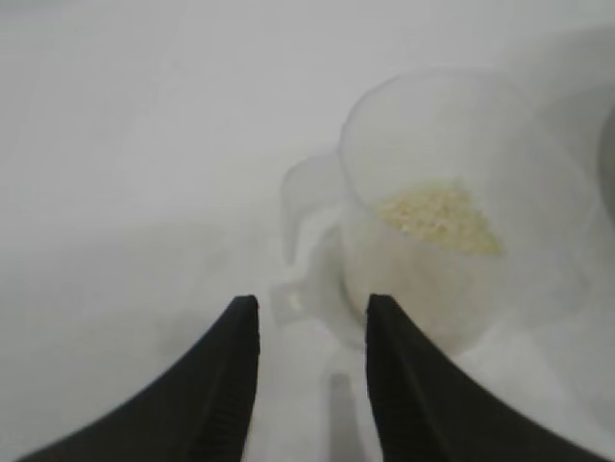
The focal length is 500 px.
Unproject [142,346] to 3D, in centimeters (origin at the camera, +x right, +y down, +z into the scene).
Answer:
(-6.8, 5.2, 20.0)

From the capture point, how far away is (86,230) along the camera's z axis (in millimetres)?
237

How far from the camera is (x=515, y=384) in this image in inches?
7.36

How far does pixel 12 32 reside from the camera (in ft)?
1.106

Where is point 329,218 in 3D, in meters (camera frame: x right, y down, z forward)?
(0.007, 0.000, 0.238)

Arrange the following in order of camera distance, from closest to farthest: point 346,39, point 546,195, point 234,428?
point 234,428 < point 546,195 < point 346,39

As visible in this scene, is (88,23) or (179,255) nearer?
(179,255)

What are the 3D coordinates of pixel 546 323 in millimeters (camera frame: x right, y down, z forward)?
(94, 43, 202)

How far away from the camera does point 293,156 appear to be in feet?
0.862

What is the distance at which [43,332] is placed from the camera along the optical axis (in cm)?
20.5

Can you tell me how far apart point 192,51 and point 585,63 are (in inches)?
9.47

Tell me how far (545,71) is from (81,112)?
272 millimetres

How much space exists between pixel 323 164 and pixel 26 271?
147mm

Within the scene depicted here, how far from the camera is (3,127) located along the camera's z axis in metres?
0.281

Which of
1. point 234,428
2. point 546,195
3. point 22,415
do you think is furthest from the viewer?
point 546,195

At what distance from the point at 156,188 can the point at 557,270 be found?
7.58 inches

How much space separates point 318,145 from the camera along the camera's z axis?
267 mm

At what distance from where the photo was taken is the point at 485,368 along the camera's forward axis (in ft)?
0.626

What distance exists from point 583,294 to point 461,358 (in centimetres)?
6.2

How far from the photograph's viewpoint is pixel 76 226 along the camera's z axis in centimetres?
23.8

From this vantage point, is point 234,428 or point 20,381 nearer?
point 234,428

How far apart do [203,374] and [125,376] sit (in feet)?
0.414

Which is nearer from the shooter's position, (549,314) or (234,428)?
(234,428)
